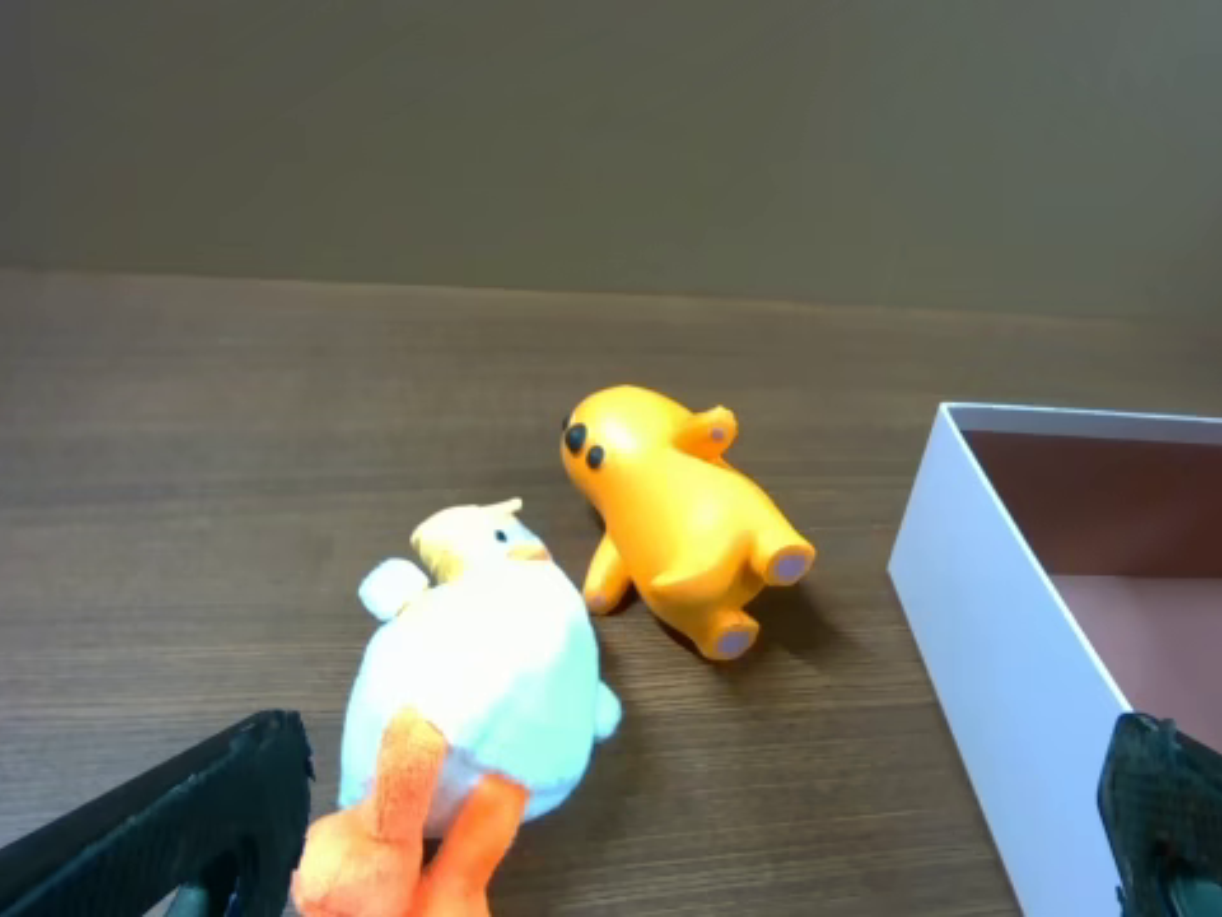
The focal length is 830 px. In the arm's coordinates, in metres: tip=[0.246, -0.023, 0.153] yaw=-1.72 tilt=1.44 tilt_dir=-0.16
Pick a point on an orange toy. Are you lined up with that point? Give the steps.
Orange toy: pixel (698, 543)
Spot straight below the gripper: below the picture
Offset right in the picture: about 0.010 m
Offset up in the picture: about 0.177 m
Picture right, in the arm's axes = (cos(yaw), sin(yaw)) = (cos(-1.72), sin(-1.72)) = (-0.149, -0.989)
Picture up, in the arm's axes = (-sin(yaw), cos(yaw)) = (0.989, -0.149)
Move = offset right * picture right + offset up * picture up = 0.010 * (-0.149, -0.989) + 0.177 * (0.989, -0.149) = (0.174, -0.036) m
Target = tip + move = (0.246, -0.023) + (0.174, -0.036) = (0.420, -0.059) m
Distance to move = sqrt(0.174^2 + (-0.036)^2) = 0.178 m
Lined up (within 0.02 m)? 0.178 >= 0.02, so no
